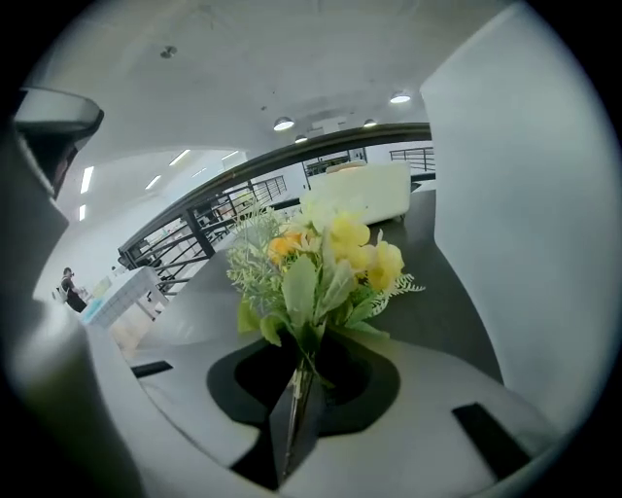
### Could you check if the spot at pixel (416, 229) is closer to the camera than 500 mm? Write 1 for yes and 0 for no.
1

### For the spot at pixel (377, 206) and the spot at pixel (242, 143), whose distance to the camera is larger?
spot at pixel (242, 143)

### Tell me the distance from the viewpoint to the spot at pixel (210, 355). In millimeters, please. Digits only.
144

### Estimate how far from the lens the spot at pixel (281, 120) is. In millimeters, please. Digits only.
2776

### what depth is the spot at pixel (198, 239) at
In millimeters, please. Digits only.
792

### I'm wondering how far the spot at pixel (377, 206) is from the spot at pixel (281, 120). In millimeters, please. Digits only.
3959

